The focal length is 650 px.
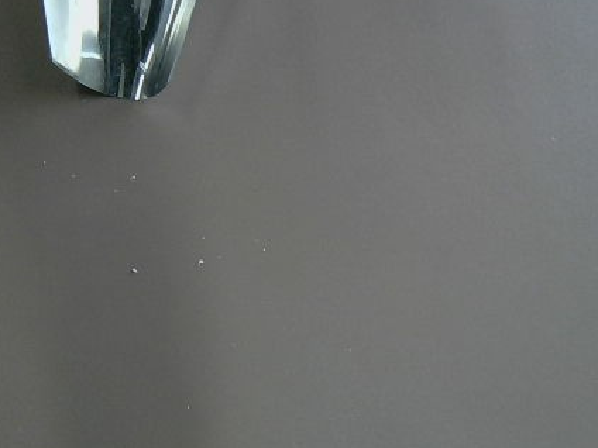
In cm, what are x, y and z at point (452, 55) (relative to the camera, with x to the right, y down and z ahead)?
(9.0, -9.9, 37.4)

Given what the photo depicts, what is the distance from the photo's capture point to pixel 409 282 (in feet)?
1.264

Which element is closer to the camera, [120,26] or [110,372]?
[120,26]

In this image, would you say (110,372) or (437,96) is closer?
(437,96)

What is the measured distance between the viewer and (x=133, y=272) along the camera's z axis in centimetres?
39.7

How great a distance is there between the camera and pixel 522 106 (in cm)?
37.3

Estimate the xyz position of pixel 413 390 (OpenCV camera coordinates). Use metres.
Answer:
(0.069, 0.099, 0.389)

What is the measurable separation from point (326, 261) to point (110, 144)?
5.69 inches

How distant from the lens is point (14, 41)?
39.3cm

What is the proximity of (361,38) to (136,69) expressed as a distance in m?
0.131

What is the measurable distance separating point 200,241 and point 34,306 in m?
0.106

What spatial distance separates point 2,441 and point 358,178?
0.264 metres

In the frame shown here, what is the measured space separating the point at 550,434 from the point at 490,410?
0.039 metres

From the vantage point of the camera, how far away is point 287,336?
393mm

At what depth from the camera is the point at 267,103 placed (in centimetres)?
38.4

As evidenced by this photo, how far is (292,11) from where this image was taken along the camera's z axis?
379 millimetres

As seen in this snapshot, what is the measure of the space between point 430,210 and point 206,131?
0.140 meters

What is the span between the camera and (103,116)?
15.42 inches

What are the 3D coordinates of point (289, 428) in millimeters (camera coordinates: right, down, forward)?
(-5, 122, 396)

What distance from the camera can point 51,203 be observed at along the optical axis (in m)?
0.398

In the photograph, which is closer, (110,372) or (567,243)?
(567,243)
